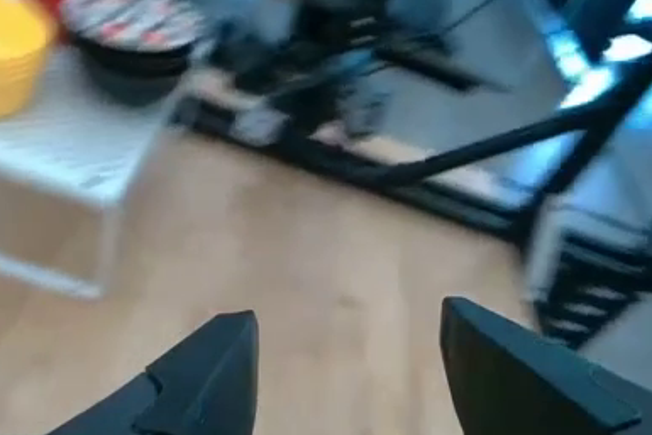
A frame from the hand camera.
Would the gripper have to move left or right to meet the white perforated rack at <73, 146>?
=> Left.
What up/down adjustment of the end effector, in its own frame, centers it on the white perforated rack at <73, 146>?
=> Move the gripper 41 millimeters down.
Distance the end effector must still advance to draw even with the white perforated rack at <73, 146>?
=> Something like 356 millimeters.
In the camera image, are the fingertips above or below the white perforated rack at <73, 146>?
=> The fingertips appear below the white perforated rack at <73, 146> in the camera image.
